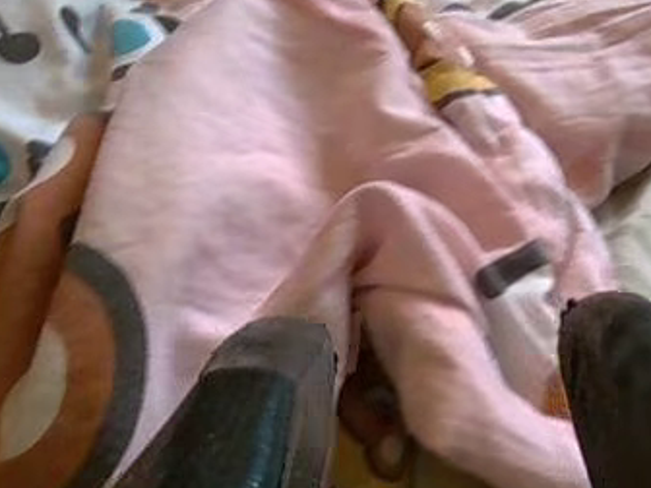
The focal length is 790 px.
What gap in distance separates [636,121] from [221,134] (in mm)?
181

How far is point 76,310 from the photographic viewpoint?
24.5 centimetres

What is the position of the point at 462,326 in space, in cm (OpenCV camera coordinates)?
(4.1, 2.5, 23.2)

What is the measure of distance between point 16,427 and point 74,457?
0.025 meters

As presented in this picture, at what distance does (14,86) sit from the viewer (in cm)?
39.8

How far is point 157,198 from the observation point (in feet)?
0.866

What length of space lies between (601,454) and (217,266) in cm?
18.4

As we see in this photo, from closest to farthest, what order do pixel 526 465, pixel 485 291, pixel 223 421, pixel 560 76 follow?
pixel 223 421, pixel 526 465, pixel 485 291, pixel 560 76

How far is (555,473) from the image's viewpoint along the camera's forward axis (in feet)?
0.712

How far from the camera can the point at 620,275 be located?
12.43 inches

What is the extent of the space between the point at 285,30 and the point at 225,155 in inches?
3.09

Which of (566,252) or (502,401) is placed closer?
(502,401)

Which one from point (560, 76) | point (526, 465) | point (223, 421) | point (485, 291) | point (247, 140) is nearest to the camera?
point (223, 421)

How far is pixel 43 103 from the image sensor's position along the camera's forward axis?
391 mm

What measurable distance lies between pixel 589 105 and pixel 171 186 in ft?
0.607

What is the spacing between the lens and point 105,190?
0.264 metres

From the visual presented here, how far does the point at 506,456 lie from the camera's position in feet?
0.703

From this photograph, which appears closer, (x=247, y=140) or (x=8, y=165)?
(x=247, y=140)

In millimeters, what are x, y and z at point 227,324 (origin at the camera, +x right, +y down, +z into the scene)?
(-31, 26, 250)

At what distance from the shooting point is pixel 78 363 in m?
0.238

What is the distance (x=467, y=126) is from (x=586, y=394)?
227mm

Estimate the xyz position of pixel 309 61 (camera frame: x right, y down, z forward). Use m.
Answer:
(-0.006, -0.074, 0.327)
